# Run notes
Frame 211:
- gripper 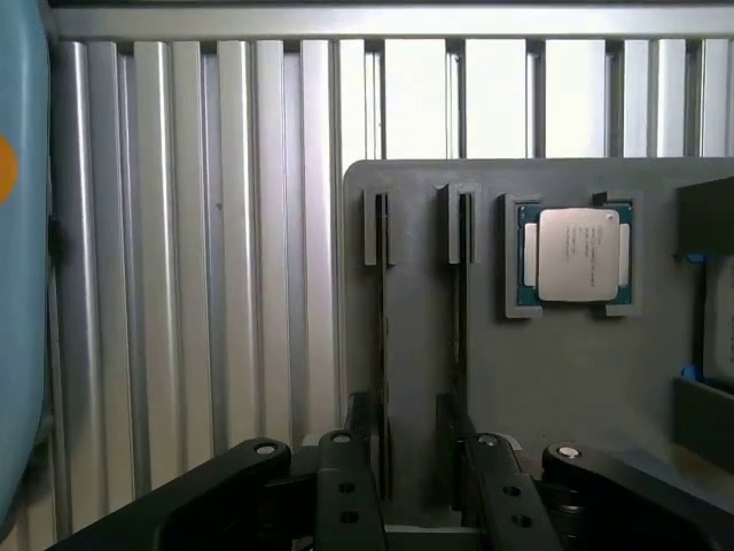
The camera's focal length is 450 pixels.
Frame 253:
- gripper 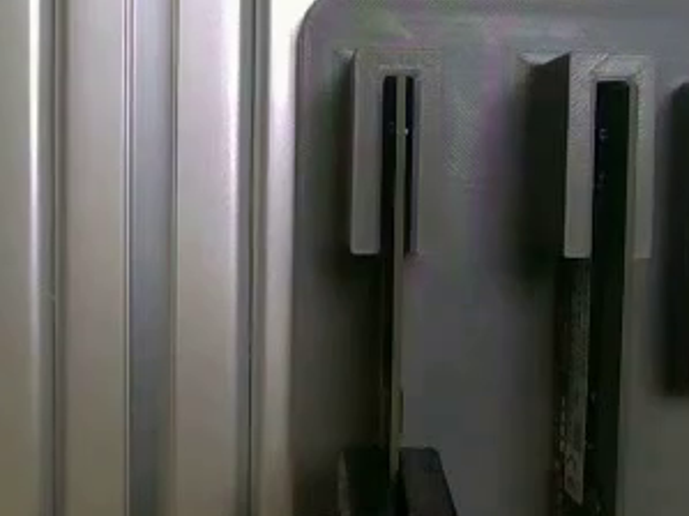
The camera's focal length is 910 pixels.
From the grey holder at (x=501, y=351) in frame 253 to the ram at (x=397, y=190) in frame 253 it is 0.042m.
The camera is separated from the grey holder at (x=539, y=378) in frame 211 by 0.219m.
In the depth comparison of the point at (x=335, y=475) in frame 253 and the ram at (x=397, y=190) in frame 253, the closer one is the ram at (x=397, y=190) in frame 253.
